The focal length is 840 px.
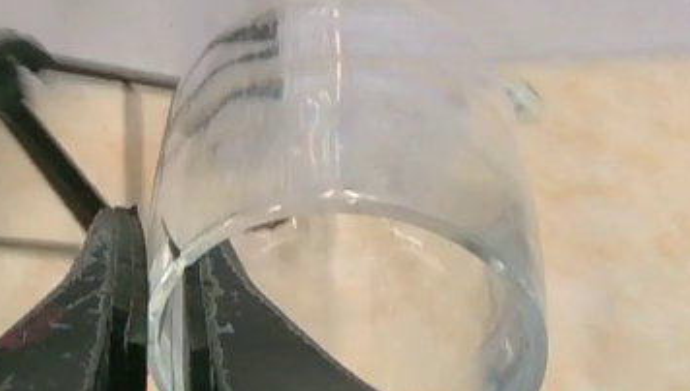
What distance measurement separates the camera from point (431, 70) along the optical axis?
13.9 centimetres

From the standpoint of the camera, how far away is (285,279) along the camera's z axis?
0.152 meters

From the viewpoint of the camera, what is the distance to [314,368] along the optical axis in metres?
0.083

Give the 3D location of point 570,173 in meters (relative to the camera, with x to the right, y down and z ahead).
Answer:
(0.170, -0.019, 0.692)

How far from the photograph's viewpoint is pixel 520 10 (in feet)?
2.351

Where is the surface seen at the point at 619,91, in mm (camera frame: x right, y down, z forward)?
(219, -87, 729)

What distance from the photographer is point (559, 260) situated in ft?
2.145

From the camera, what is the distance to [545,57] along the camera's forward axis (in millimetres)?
757

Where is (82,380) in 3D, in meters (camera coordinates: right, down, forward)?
(-0.024, 0.017, 0.074)

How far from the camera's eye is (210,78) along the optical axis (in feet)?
0.467

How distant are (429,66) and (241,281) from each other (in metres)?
0.052

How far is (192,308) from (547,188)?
2.015 ft

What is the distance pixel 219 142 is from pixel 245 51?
2.1cm

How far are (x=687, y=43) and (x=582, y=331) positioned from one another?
0.270m

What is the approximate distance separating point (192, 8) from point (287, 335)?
0.689 meters

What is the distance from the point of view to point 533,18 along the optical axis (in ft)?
2.367

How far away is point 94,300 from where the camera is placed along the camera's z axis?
0.096m

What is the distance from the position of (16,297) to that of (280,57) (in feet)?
2.123
